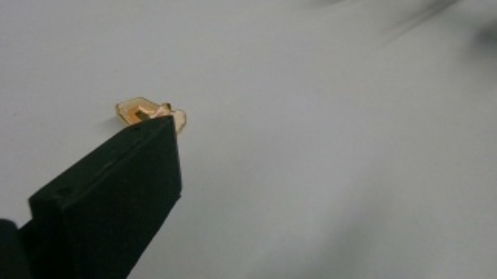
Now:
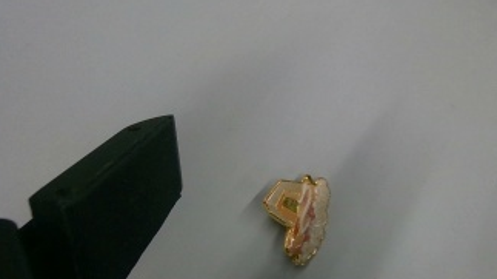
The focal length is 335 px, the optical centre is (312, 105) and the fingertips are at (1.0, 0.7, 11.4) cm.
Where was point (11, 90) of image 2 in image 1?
out of view
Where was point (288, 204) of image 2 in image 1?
[140, 116]
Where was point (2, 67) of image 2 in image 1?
out of view
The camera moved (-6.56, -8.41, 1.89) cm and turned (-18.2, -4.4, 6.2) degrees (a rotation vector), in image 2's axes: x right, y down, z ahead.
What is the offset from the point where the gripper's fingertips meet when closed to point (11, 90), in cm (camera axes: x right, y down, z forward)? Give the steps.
Same point in image 1: out of view, so can't triangulate
Depth ≈ 17.1 cm
Right of the camera = (x - centre x) × depth / focal length = (11 - 312) × 17.1 / 335 = -15.4 cm
Down from the camera = (y - centre y) × depth / focal length = (90 - 105) × 17.1 / 335 = -0.8 cm
Offset = (right, down, depth) - fingertips = (-15.4, -0.8, 17.1) - (1.0, 0.7, 11.4) = (-16.4, -1.5, 5.7) cm
Between the fingers? no
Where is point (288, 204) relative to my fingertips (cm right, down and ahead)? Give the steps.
Same point in image 1: (140, 116)
Lens distortion: small
Corrected for the turn = (140, 116) rotated by (18.2, 4.4, -6.2) degrees = (163, 26)
Parallax in y = 26 - 204 = -178 px
Pixels from centre = 26 - 105 = -79 px
Depth = (focal length × move down - pixels from centre × move ahead) / parallax = (335 × (-8.41) - (-79) × 1.89) / (-178) = (-2817.35 - (-149.31)) / (-178) = -2668.04 / (-178) = 15.0 cm
Right of the camera = (x - centre x) × depth / focal length = (288 - 312) × 15.0 / 335 = -1.1 cm
Down from the camera = (y - centre y) × depth / focal length = (204 - 105) × 15.0 / 335 = 4.4 cm
Offset = (right, down, depth) - fingertips = (-1.1, 4.4, 15.0) - (1.0, 0.7, 11.4) = (-2.1, 3.7, 3.6) cm
Between the fingers? no
